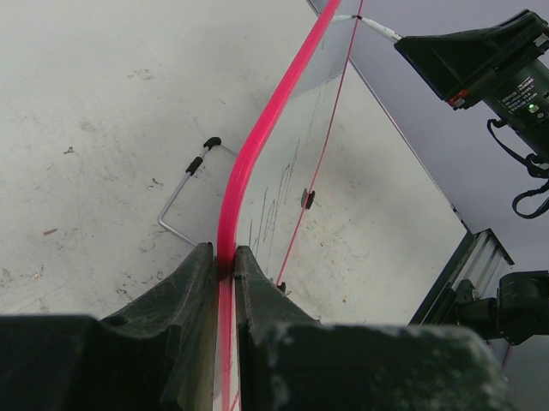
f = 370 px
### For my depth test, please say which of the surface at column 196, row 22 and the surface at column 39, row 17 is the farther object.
The surface at column 196, row 22.

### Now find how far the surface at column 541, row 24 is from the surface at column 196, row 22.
42.9cm.

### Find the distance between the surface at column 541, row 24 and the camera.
35.8cm.

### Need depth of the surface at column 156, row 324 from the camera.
6.9cm.

